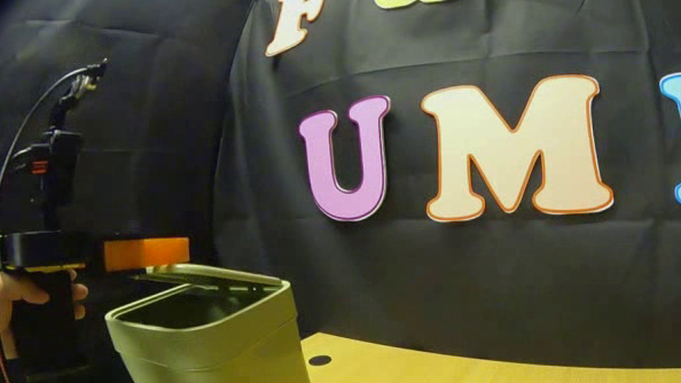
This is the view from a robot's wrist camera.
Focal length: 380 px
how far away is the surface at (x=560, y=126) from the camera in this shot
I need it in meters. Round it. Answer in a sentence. That's 0.57 m.
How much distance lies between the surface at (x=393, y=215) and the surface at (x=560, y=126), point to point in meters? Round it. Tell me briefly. Around 0.40 m, point to point.
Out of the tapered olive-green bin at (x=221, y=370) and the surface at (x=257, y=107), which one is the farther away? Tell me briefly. Farther: the surface at (x=257, y=107)
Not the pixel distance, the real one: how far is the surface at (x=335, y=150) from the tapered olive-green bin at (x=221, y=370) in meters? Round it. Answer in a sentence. The distance is about 0.65 m.
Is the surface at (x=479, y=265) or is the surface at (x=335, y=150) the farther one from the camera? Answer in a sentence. I'd go with the surface at (x=335, y=150).
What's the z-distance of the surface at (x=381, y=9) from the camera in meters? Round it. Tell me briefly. Looks like 0.86 m.
